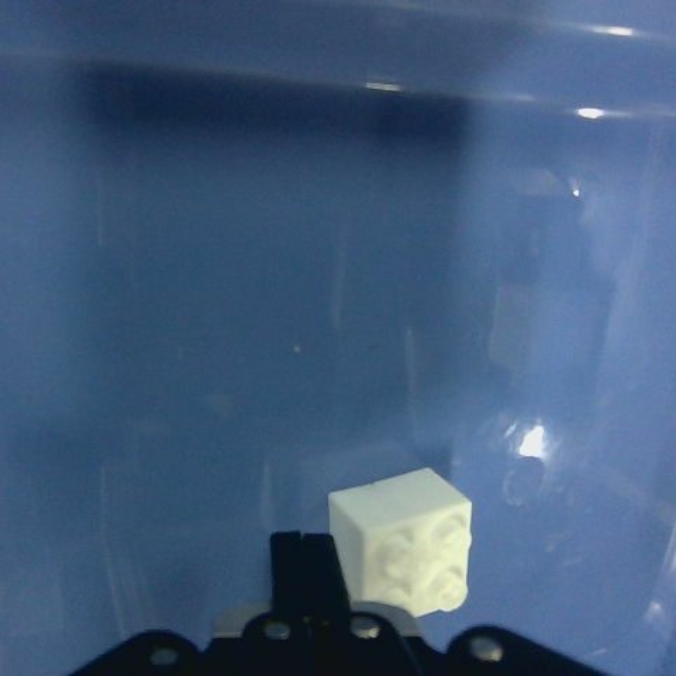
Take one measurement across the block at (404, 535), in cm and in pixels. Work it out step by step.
True size ≈ 3.6 cm
Opposite edges: (390, 478), (425, 613)
Apparent size = sqrt((425 - 390)^2 + (613 - 478)^2) = 139 px
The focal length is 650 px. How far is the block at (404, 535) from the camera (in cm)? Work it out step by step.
Distance = focal length * true size / apparent size = 650 * 3.6 / 139 = 16.8 cm
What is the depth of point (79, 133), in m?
0.130
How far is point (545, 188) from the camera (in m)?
0.172
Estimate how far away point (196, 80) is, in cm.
13.4
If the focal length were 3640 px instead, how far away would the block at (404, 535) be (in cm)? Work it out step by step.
Distance = focal length * true size / apparent size = 3640 * 3.6 / 139 = 94.3 cm
